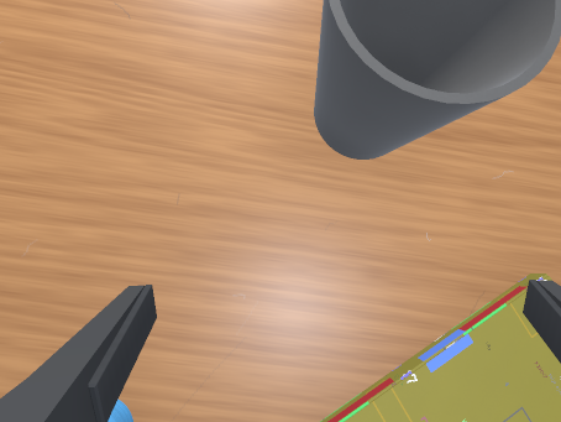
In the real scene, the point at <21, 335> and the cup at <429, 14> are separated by 220 millimetres, point to point.
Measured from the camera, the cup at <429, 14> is 170 millimetres away.
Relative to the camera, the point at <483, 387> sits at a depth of 196 millimetres.
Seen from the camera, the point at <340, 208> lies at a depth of 217 millimetres.
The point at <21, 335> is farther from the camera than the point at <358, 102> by 63 millimetres.
